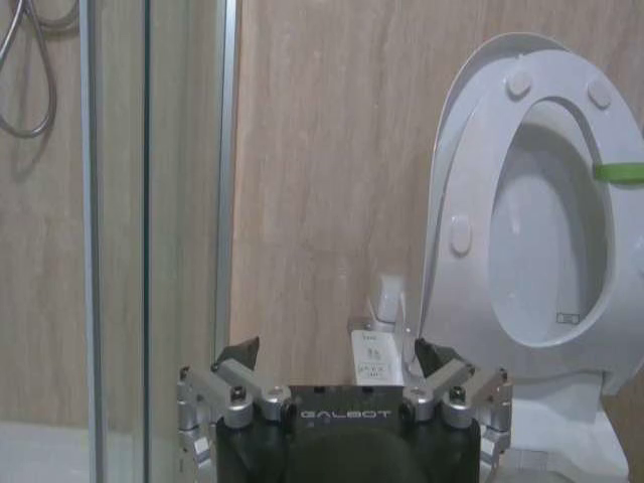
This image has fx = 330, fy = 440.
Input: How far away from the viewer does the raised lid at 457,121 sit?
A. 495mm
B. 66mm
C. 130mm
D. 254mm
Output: A
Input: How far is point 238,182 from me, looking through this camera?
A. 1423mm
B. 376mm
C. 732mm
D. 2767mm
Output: C
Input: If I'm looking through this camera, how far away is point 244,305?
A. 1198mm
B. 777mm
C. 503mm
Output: B
